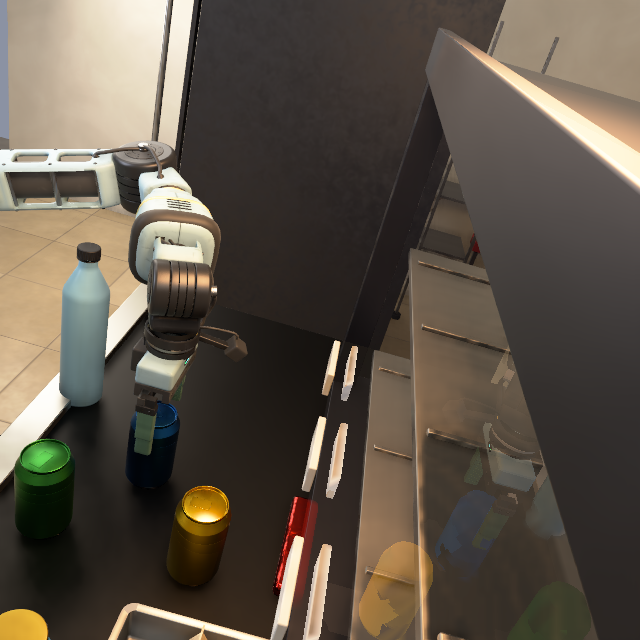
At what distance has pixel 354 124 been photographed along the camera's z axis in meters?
2.009

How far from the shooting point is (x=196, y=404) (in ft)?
3.324

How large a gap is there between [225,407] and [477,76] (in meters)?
0.767

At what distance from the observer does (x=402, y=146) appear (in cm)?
202.4

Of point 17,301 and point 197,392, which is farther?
point 17,301

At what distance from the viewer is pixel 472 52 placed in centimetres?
43.9

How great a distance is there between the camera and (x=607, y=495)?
10.4 centimetres

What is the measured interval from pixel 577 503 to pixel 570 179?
9.3 cm

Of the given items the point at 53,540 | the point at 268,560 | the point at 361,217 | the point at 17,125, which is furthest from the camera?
the point at 17,125

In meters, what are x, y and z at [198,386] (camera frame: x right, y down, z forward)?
(-0.218, 0.119, 1.056)

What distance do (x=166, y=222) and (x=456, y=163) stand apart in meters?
0.477

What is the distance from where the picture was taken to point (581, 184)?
155 millimetres

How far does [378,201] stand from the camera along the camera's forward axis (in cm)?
212.6

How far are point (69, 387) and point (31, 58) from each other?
3157mm

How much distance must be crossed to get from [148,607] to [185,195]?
0.520 meters

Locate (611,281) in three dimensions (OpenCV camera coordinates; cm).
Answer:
(6.1, -0.8, 12.4)

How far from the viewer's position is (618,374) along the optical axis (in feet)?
0.365

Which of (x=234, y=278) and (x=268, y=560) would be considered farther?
(x=234, y=278)

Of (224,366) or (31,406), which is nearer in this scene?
(31,406)

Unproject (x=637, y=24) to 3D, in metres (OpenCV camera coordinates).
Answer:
(1.565, -1.457, 2.900)

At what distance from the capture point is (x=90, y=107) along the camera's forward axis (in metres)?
3.431

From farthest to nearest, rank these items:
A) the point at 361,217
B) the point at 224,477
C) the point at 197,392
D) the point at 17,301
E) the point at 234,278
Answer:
the point at 17,301, the point at 234,278, the point at 361,217, the point at 197,392, the point at 224,477

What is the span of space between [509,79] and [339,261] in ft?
6.458
